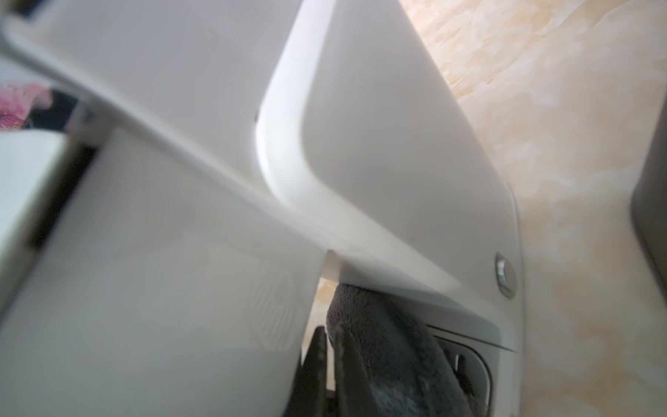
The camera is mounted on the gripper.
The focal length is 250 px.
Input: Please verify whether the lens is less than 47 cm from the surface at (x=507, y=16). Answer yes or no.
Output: Yes.
